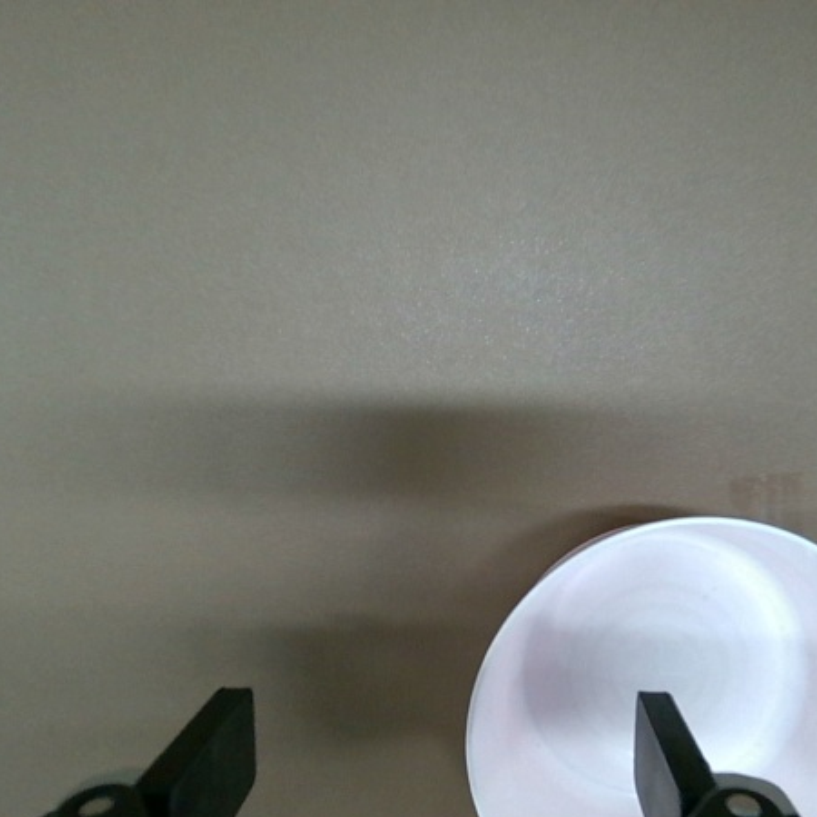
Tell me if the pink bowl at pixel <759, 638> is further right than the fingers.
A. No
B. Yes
B
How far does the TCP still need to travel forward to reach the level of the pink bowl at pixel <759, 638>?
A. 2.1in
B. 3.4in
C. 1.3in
A
